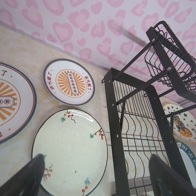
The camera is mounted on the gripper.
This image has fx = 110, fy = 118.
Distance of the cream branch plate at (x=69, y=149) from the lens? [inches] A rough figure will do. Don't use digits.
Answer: Eleven inches
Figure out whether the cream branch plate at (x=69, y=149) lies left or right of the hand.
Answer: Left
